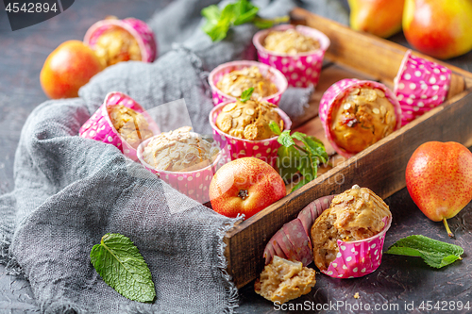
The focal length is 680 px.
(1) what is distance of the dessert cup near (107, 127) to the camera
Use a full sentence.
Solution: Looking through the camera, the dessert cup near (107, 127) is about 23.8 inches away.
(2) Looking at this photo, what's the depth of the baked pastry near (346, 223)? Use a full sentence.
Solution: Along the camera's viewing axis, the baked pastry near (346, 223) is 20.8 inches out.
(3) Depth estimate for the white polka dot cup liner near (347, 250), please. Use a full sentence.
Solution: The white polka dot cup liner near (347, 250) appears at a camera distance of 20.8 inches.
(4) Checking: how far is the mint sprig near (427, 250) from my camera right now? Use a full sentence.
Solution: The mint sprig near (427, 250) appears at a camera distance of 22.1 inches.
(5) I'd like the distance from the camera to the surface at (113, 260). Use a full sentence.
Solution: The surface at (113, 260) is at a depth of 21.3 inches.
